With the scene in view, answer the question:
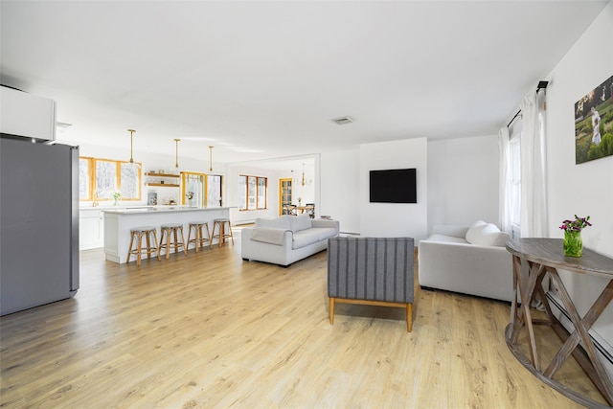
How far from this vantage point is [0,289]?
255 cm

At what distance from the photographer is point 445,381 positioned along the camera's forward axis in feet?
5.48

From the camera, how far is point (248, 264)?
180 inches

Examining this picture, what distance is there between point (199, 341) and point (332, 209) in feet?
19.2

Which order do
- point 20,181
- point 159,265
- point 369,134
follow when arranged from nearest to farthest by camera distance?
point 20,181, point 159,265, point 369,134

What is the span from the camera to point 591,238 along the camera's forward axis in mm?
1961

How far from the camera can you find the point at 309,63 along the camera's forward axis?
2514 mm

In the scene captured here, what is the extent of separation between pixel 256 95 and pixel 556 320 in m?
3.99

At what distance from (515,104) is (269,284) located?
4.33 meters

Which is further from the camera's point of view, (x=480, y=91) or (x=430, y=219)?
(x=430, y=219)

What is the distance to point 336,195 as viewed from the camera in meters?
7.61

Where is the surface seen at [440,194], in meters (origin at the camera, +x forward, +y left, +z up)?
(6.01, -3.14, 0.22)

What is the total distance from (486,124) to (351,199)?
360cm

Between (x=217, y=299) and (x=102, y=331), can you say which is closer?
(x=102, y=331)

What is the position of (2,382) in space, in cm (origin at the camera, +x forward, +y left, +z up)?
(166, 197, -116)

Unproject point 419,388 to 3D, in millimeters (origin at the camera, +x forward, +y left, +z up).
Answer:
(1613, -710, -1160)

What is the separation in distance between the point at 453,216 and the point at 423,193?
39.3 inches

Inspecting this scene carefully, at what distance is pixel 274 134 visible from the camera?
212 inches

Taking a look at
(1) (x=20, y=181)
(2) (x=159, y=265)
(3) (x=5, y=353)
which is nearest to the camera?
(3) (x=5, y=353)

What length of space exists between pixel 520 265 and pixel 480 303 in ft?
3.69

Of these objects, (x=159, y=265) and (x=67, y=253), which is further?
(x=159, y=265)

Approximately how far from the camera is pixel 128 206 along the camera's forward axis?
22.5 ft

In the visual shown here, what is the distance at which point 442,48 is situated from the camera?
2254 mm
